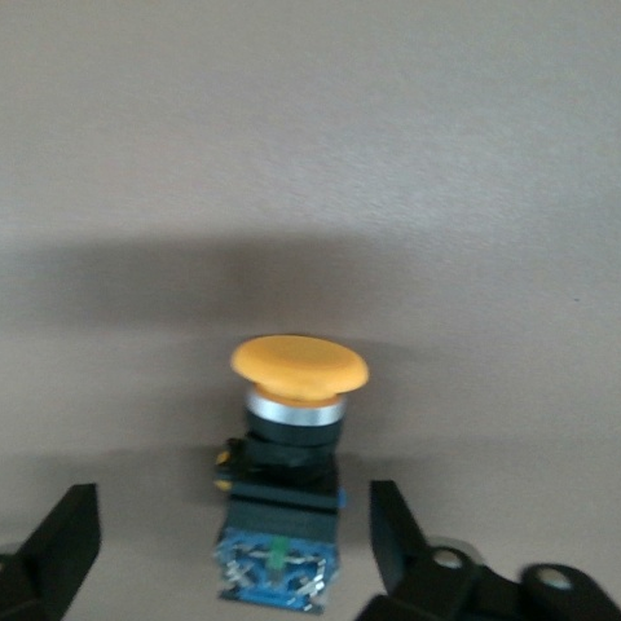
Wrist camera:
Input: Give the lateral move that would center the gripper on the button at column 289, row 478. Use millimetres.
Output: 17 millimetres right
